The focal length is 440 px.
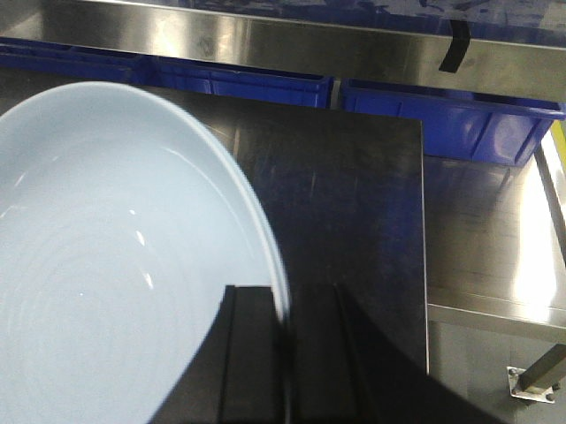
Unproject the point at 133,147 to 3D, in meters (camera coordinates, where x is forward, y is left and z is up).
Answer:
(0.173, 0.059, 0.020)

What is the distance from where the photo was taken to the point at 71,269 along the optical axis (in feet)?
0.602

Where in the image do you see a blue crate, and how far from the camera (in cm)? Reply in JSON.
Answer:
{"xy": [451, 124], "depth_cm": 103.0}

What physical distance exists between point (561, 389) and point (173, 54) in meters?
1.188

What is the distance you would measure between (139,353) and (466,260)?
840mm

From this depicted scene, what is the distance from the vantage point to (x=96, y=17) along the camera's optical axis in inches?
19.10

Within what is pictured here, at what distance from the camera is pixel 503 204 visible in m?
1.002

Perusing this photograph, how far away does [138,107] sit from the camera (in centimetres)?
15.6

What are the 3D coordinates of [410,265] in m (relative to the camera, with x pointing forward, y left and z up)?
(0.369, -0.107, -0.057)

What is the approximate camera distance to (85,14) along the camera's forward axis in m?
0.486

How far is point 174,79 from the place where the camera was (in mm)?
1112

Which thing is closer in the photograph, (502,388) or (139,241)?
(139,241)

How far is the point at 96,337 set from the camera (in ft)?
0.570

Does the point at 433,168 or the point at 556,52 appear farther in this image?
the point at 433,168

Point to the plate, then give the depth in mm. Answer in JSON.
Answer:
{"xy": [107, 266], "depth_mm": 178}

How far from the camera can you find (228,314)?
99 millimetres

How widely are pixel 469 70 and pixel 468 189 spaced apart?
66.2cm

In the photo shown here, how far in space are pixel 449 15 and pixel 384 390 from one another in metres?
0.467

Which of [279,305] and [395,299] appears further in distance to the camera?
[395,299]
